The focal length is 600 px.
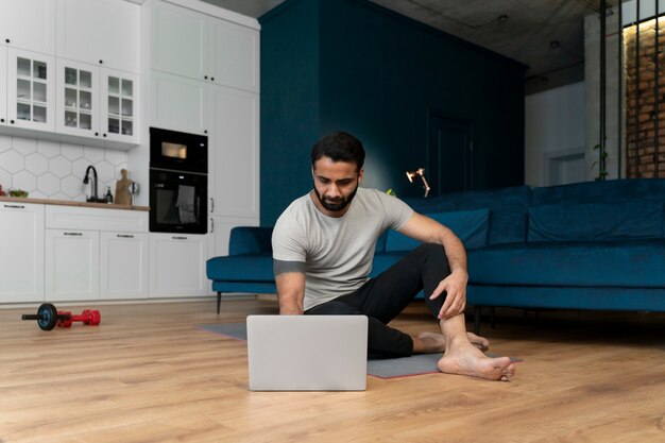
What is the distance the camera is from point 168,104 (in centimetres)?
576

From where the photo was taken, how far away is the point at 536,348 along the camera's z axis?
2580 mm

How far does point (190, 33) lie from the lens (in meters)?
5.94

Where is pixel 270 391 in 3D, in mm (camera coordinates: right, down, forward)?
(-170, 464, 1641)

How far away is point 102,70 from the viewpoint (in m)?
5.51

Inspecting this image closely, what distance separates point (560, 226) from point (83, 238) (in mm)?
3811

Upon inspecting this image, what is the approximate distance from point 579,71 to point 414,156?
3406mm

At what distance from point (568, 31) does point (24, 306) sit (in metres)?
6.42

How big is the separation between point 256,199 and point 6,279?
2496 millimetres

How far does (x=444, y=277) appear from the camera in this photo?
194 centimetres

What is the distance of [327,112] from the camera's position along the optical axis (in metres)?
5.77

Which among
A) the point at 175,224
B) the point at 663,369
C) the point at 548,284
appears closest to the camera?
the point at 663,369

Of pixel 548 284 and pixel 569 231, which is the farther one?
pixel 569 231

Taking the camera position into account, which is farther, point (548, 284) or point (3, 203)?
point (3, 203)

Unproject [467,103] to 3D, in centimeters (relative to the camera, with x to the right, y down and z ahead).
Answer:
(164, -143, 728)

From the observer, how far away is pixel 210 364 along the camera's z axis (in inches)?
83.2

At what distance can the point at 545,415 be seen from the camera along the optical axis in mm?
1390

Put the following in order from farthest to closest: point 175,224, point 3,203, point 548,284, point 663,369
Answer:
point 175,224 > point 3,203 > point 548,284 > point 663,369

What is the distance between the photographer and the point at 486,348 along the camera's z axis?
7.38 ft

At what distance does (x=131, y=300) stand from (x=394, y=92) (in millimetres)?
3391

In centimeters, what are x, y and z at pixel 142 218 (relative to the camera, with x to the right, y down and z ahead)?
(-173, -3, 548)

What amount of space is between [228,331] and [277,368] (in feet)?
5.06

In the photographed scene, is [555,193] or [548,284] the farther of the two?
[555,193]
